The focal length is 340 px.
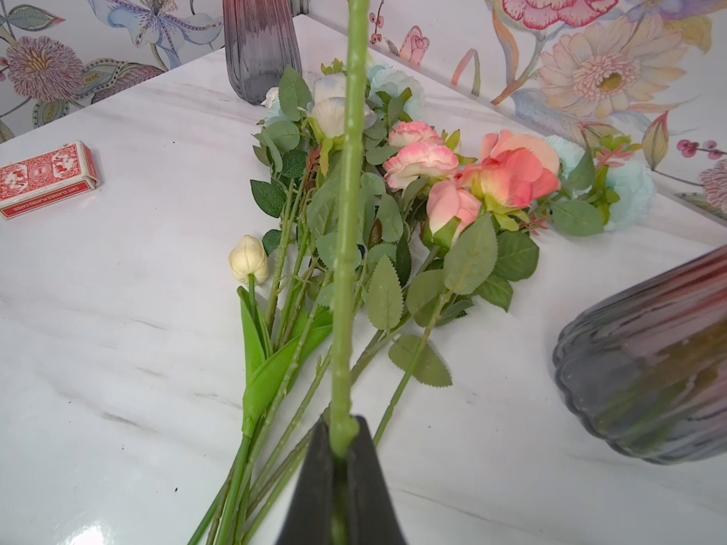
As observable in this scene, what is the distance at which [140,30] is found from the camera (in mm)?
488

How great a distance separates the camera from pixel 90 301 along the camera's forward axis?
0.957ft

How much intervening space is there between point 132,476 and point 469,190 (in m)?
0.335

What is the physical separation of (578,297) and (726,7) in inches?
11.09

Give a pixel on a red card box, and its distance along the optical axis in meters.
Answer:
[45, 178], 0.338 meters

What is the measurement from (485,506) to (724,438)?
0.445 feet

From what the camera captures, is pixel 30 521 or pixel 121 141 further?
pixel 121 141

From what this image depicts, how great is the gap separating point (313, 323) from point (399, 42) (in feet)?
1.660

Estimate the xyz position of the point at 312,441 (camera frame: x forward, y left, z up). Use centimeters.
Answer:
(8.6, 1.3, -3.9)

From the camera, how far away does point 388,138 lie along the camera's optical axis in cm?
36.7

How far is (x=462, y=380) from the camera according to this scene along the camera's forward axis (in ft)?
0.943

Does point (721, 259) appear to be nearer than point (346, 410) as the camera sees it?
No

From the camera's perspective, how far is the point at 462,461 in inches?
10.18

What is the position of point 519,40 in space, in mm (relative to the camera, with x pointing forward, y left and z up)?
(449, -202, 284)

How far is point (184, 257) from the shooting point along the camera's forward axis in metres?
0.324

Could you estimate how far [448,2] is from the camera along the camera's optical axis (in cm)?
47.6

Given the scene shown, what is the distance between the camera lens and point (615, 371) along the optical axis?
9.32 inches

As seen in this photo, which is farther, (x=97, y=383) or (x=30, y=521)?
(x=97, y=383)
